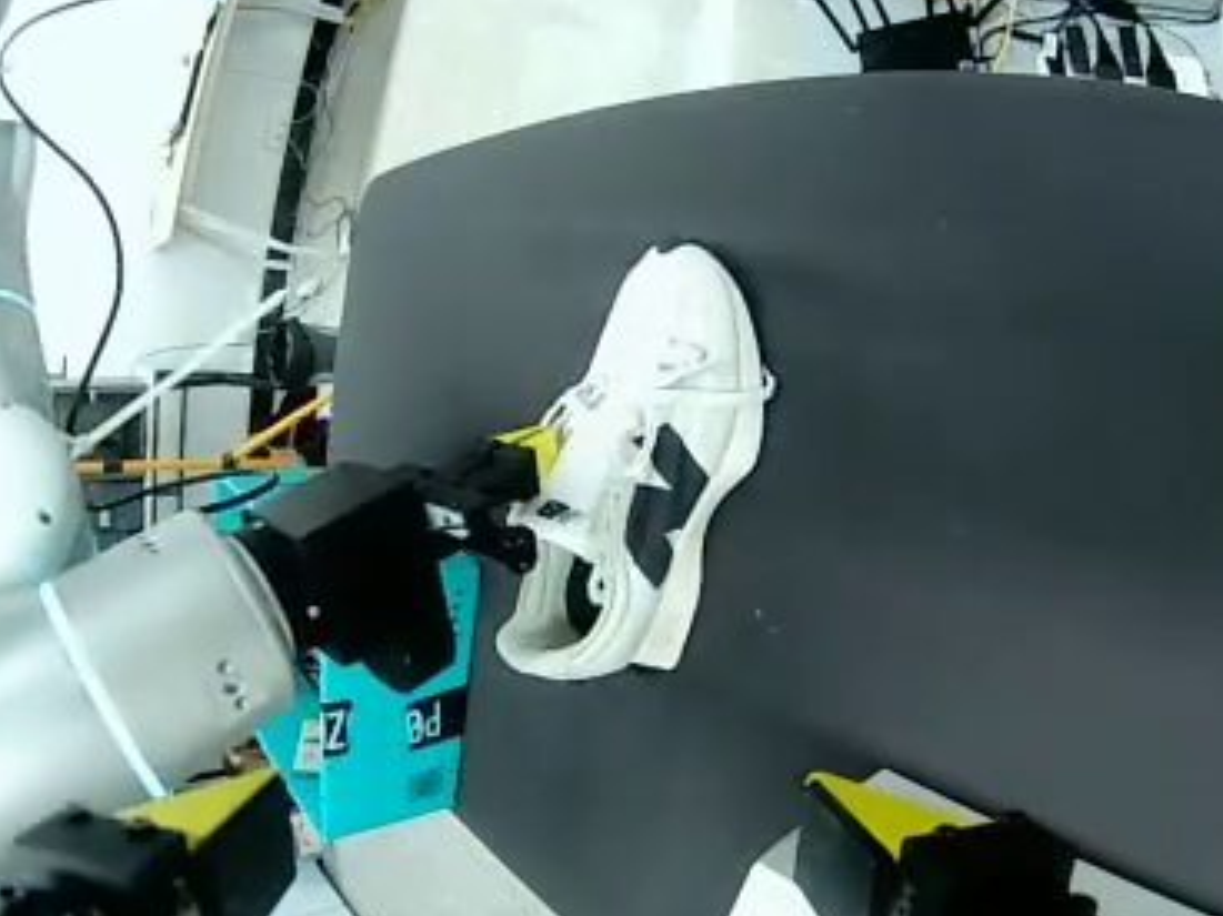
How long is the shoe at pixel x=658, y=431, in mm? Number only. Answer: 276
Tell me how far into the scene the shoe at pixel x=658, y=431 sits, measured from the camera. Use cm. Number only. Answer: 40.2
